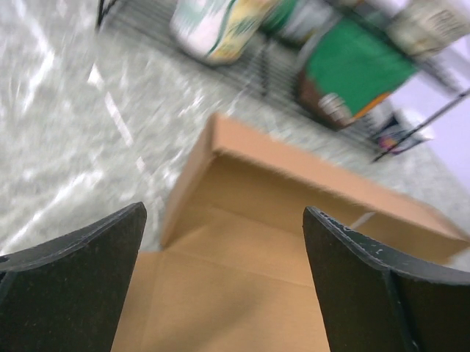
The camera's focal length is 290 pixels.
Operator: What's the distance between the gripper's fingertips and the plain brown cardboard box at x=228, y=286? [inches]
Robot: around 4 inches
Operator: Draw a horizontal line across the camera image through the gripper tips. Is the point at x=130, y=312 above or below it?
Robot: below
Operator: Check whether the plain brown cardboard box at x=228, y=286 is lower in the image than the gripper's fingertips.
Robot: yes
